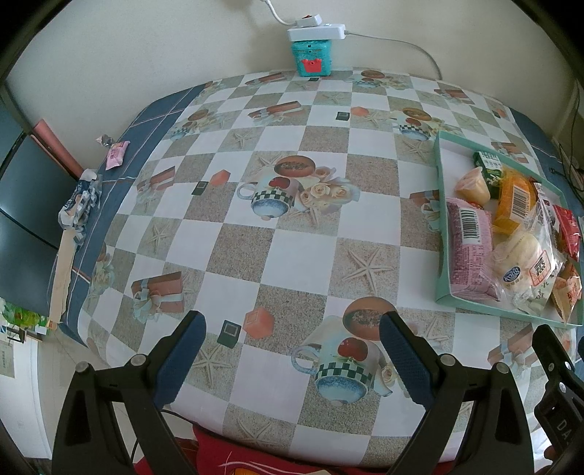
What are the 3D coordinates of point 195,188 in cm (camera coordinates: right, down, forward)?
(-13.7, -9.0, 29.0)

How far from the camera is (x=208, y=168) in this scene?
0.301m

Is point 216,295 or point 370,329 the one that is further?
point 216,295

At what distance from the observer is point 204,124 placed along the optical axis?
1.190ft

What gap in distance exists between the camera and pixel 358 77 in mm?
355

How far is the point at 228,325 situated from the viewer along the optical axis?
0.205 meters

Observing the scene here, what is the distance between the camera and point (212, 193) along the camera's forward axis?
0.278 meters

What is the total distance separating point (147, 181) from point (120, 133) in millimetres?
714

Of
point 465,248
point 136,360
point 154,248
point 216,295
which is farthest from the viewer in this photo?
point 154,248

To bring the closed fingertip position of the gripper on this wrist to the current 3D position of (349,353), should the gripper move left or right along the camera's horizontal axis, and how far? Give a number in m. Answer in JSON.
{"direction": "right", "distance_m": 0.051}

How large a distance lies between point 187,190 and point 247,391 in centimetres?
26.9

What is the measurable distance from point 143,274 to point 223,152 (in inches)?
8.41

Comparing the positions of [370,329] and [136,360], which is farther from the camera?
[370,329]

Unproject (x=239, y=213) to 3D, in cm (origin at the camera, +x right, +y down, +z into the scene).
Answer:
(-6.1, -4.5, 25.7)

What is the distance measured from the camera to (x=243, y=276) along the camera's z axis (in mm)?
224

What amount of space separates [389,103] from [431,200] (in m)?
0.213

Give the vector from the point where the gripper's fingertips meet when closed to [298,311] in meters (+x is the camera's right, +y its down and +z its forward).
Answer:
(0.007, 0.020, 0.071)

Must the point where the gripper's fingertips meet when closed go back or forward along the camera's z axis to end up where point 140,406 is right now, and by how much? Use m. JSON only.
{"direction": "back", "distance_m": 0.089}

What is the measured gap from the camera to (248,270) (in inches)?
8.87

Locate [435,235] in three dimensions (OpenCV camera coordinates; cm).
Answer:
(15.4, -1.7, 20.4)

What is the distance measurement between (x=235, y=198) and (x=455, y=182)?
283 mm

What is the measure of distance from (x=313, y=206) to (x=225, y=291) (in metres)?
0.130

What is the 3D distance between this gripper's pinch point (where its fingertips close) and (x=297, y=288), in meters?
0.079

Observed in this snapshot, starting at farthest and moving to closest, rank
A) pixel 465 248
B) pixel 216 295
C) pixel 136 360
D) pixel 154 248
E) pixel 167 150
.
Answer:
1. pixel 167 150
2. pixel 154 248
3. pixel 216 295
4. pixel 465 248
5. pixel 136 360

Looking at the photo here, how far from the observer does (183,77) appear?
456 millimetres

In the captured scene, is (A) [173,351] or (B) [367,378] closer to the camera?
(A) [173,351]

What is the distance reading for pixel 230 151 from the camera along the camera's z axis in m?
0.308
